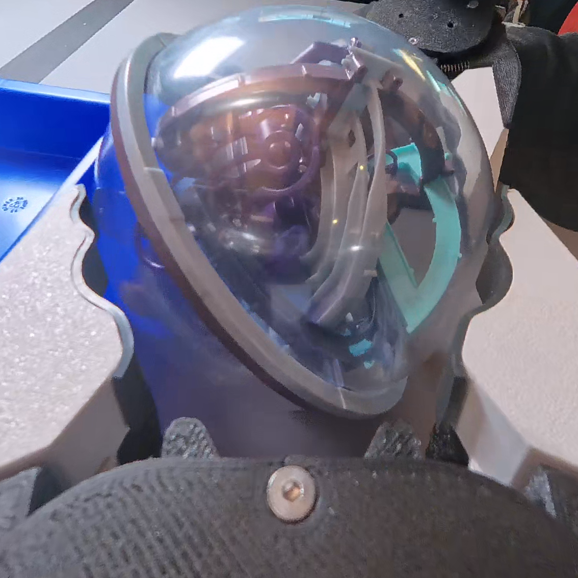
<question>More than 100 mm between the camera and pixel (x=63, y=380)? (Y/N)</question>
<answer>N</answer>
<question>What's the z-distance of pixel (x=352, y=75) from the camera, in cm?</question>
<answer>11.2 cm</answer>
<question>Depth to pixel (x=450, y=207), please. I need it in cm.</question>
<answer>12.2 cm</answer>
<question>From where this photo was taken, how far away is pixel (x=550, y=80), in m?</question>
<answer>0.288 m</answer>
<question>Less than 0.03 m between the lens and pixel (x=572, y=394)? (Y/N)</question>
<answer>N</answer>
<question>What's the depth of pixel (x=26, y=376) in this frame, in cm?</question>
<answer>7.2 cm</answer>
